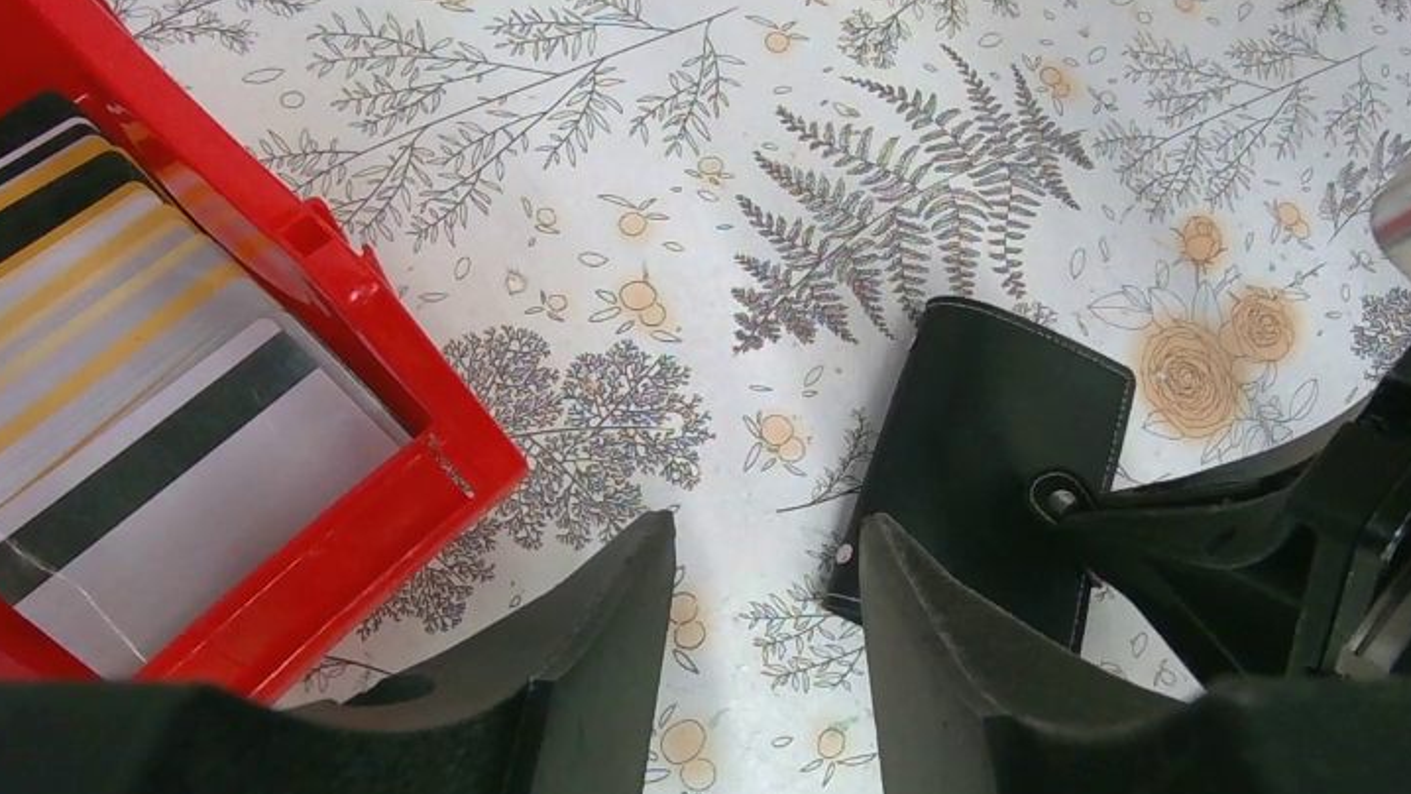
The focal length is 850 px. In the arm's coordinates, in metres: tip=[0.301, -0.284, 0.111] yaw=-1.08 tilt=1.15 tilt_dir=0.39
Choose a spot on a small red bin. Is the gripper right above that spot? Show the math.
Small red bin: at (246, 635)
Going straight down, the gripper lands at: (691, 578)
Offset right in the image ~ -0.102 m
Offset up in the image ~ -0.019 m
Image right, in the arm's axes = (cos(yaw), sin(yaw)) = (cos(-1.08), sin(-1.08)) = (0.471, -0.882)
Image up, in the arm's axes = (-sin(yaw), cos(yaw)) = (0.882, 0.471)
Move = offset right * image right + offset up * image up = -0.102 * (0.471, -0.882) + (-0.019) * (0.882, 0.471) = (-0.065, 0.081) m
Target = tip + move = (0.301, -0.284) + (-0.065, 0.081) = (0.236, -0.203) m
Distance to move = sqrt((-0.065)**2 + 0.081**2) = 0.104 m
Lined up (within 0.02 m)? 0.104 >= 0.02, so no
